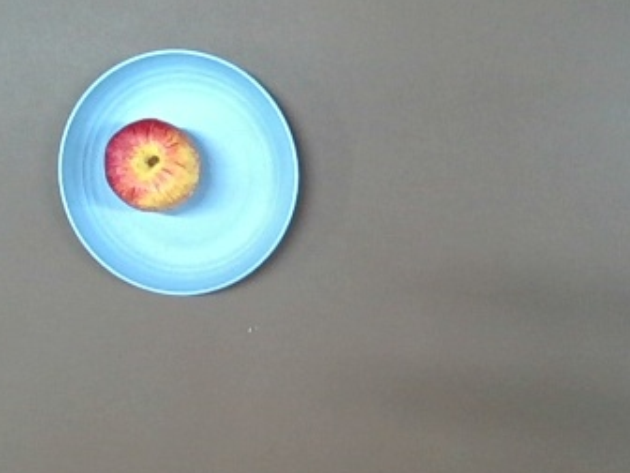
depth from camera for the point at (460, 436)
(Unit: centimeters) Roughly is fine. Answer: 64 cm
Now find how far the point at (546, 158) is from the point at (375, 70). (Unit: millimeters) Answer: 161 mm
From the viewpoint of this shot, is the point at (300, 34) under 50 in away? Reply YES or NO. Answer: YES
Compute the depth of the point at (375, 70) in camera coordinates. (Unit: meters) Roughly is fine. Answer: 0.62 m
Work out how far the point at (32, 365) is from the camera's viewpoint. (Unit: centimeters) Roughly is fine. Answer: 65 cm
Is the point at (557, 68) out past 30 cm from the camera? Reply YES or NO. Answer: YES
